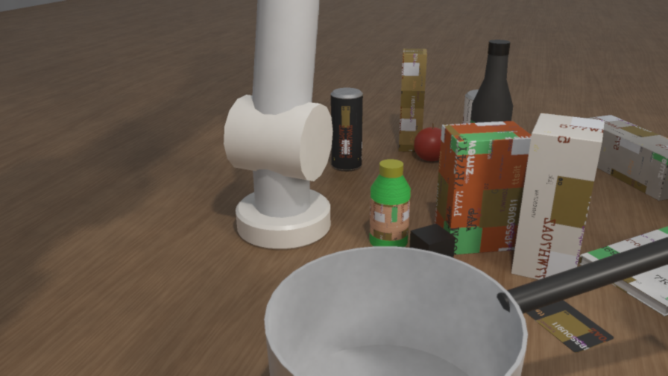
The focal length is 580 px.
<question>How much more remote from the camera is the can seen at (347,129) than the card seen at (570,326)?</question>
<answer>approximately 0.342 meters</answer>
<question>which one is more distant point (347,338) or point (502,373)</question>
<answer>point (347,338)</answer>
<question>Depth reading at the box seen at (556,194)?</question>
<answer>approximately 0.642 meters</answer>
